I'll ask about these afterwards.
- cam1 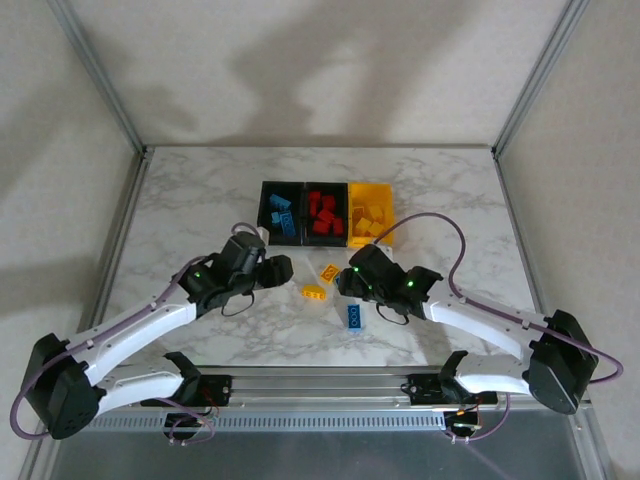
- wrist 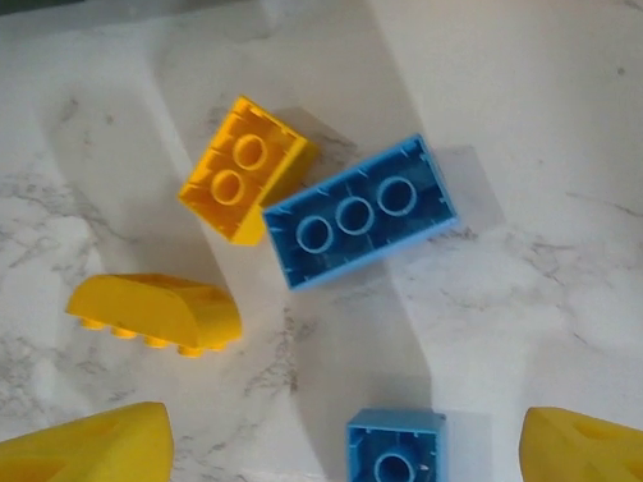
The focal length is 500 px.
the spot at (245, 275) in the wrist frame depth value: 0.21 metres.
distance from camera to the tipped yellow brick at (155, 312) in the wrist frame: 0.19 metres.
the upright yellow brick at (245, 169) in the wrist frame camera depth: 0.19 metres.
